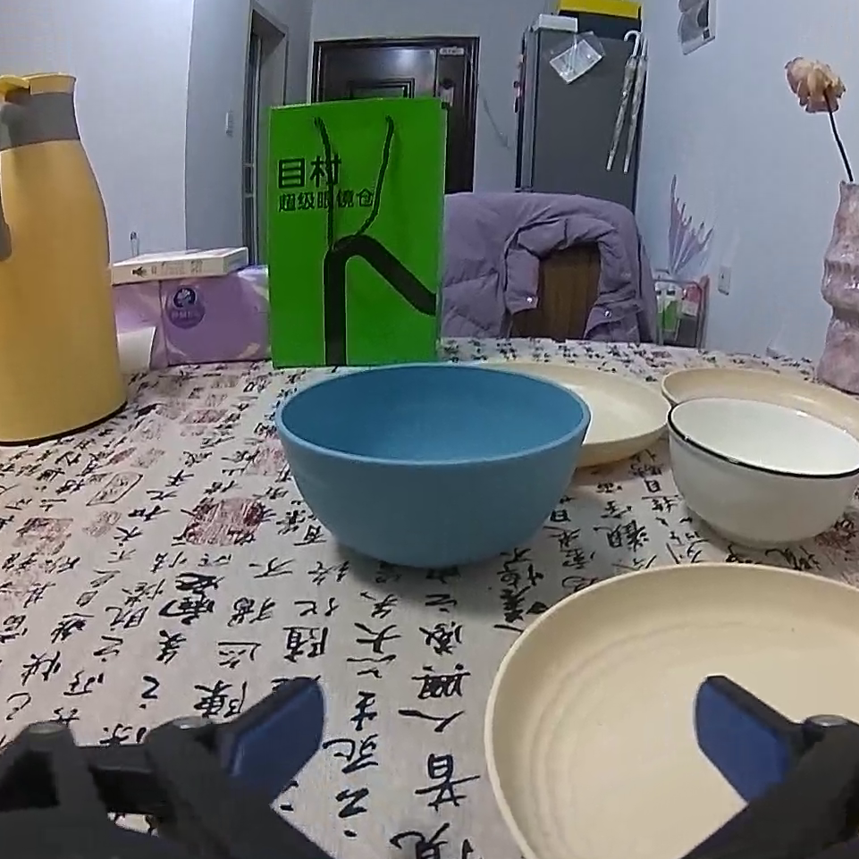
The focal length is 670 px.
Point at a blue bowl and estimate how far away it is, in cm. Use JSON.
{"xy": [427, 465], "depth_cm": 25.3}
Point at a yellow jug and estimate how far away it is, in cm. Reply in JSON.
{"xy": [35, 231], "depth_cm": 39.2}
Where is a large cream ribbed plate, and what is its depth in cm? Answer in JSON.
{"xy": [602, 776], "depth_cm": 21.2}
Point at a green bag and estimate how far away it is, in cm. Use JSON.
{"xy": [358, 171], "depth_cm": 57.6}
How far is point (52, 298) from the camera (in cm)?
42.7
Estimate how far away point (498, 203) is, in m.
1.266
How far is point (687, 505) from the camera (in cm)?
36.2
